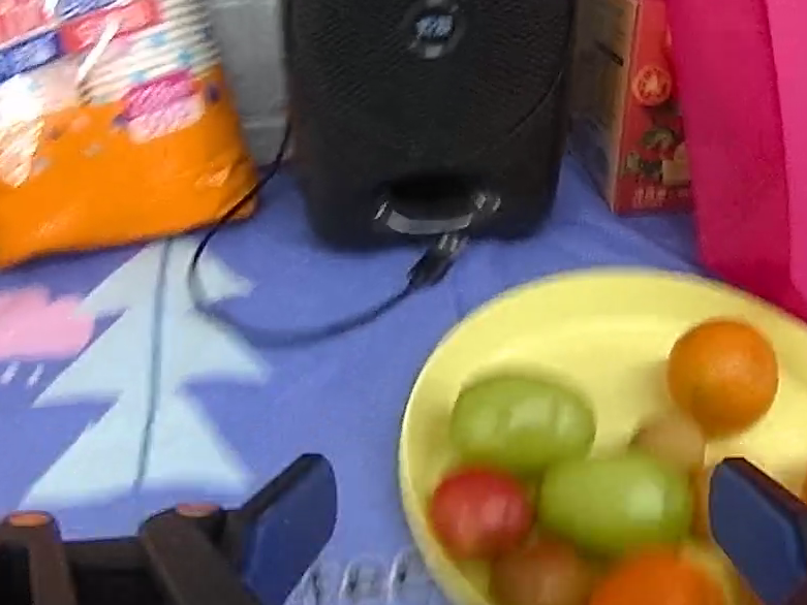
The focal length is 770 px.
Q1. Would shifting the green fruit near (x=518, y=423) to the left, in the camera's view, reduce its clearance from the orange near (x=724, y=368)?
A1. no

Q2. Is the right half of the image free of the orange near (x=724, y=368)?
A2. no

